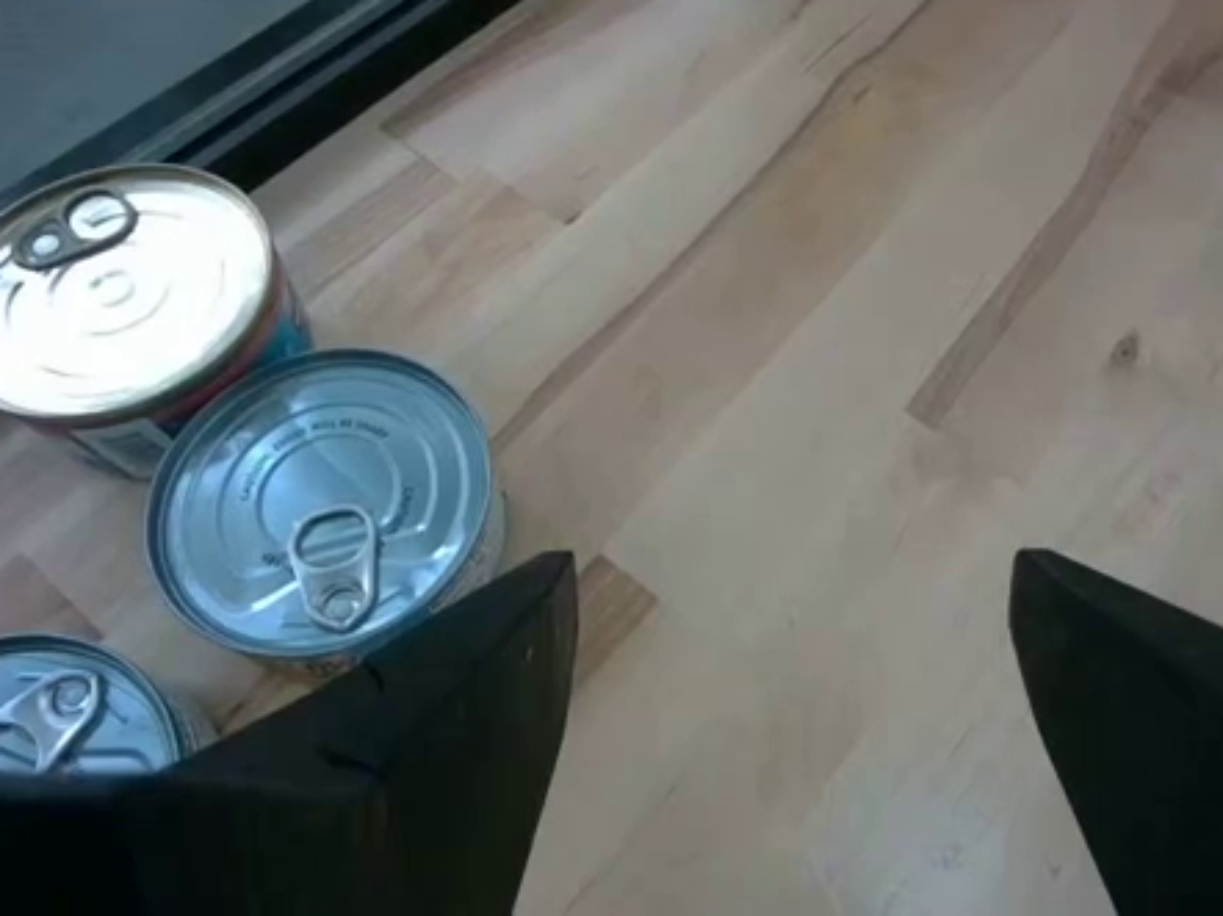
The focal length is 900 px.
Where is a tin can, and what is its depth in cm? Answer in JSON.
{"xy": [327, 529], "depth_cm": 22.4}
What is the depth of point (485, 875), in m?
0.08
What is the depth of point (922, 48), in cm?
36.9
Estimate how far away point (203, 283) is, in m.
0.24
